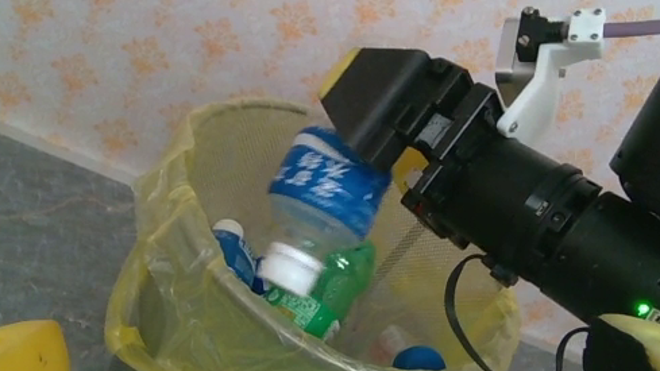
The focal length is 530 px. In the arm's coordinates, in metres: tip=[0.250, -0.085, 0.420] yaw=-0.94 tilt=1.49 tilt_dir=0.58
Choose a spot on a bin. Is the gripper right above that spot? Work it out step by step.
Bin: at (181, 351)
Where the gripper would land: below the image
Gap right in the image ≈ 0.013 m
Gap up in the image ≈ 0.128 m
Image right, in the arm's axes = (cos(yaw), sin(yaw)) = (cos(-0.94), sin(-0.94)) = (0.590, -0.808)
Image up, in the arm's axes = (-sin(yaw), cos(yaw)) = (0.808, 0.590)
Move = gap right * image right + gap up * image up = 0.013 * (0.590, -0.808) + 0.128 * (0.808, 0.590) = (0.111, 0.065) m
New position = tip + move = (0.250, -0.085) + (0.111, 0.065) = (0.361, -0.020) m
Distance to move = sqrt(0.111^2 + 0.065^2) = 0.129 m
Lined up (within 0.02 m)? 0.129 >= 0.02, so no
